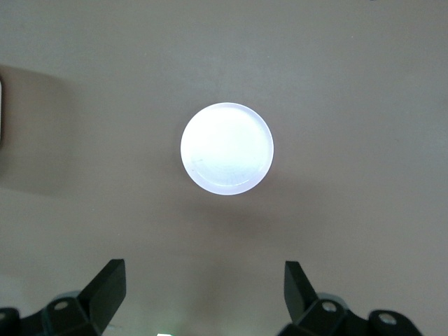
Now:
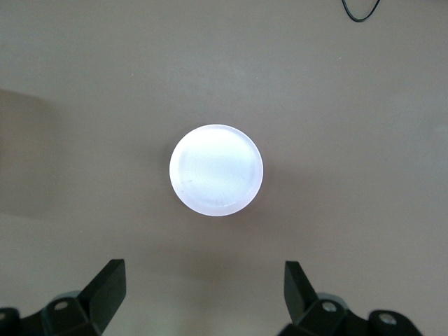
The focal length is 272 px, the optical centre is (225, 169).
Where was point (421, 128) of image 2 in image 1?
[434, 108]
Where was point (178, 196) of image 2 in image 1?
[188, 174]
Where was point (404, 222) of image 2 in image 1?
[416, 204]
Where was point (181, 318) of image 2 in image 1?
[190, 298]
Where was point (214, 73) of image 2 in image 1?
[226, 51]
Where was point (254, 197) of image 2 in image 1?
[264, 176]
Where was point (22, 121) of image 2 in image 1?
[38, 99]
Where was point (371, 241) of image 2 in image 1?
[381, 223]
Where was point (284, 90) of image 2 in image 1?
[295, 69]
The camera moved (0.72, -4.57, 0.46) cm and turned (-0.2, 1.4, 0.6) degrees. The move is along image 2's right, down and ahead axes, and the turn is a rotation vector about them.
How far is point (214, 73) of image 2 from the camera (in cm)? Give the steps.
Match in image 1: (226, 51)
Lens distortion: small
With the camera's turn undone = (226, 51) rotated by (0.2, -1.4, -0.6) degrees = (218, 50)
Parallax in y = 50 - 73 = -23 px
Pixels from centre = 50 - 169 = -119 px
Depth = (focal length × move down - pixels from centre × move ahead) / parallax = (272 × (-4.57) - (-119) × 0.46) / (-23) = (-1243.04 - (-54.74)) / (-23) = -1188.3 / (-23) = 51.7 cm
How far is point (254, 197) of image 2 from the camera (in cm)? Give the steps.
Match in image 1: (264, 176)
Lens distortion: small
With the camera's turn undone = (264, 176) rotated by (0.2, -1.4, -0.6) degrees = (257, 175)
Parallax in y = 175 - 197 = -22 px
Pixels from centre = 175 - 169 = 6 px
Depth = (focal length × move down - pixels from centre × move ahead) / parallax = (272 × (-4.57) - 6 × 0.46) / (-22) = (-1243.04 - 2.76) / (-22) = -1245.8 / (-22) = 56.6 cm
